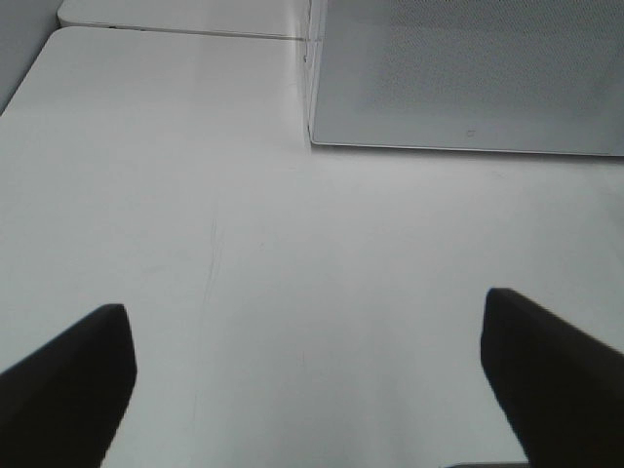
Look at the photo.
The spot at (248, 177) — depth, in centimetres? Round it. 50
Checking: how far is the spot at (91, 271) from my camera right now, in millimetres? 417
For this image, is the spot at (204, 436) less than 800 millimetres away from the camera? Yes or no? Yes.
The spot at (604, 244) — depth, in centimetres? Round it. 47
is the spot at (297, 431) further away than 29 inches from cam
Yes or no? No.
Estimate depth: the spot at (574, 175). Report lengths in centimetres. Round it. 53
